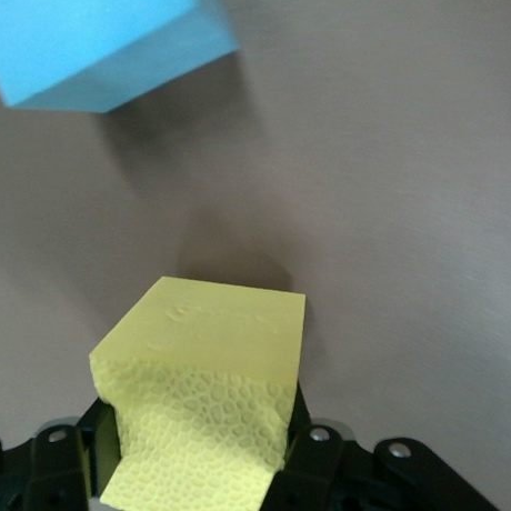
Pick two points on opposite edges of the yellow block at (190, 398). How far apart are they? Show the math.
True size: about 5.8 cm
Opposite edges: (97, 388), (291, 409)
Size in the image = sqrt((291 - 97)^2 + (409 - 388)^2) = 195 px
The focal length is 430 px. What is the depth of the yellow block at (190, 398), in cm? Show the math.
Depth = focal length * true size / size in the image = 430 * 5.8 / 195 = 12.8 cm
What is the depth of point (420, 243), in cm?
16.6
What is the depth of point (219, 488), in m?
0.130
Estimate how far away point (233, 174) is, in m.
0.171
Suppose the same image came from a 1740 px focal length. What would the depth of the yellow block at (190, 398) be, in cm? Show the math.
Depth = focal length * true size / size in the image = 1740 * 5.8 / 195 = 51.8 cm
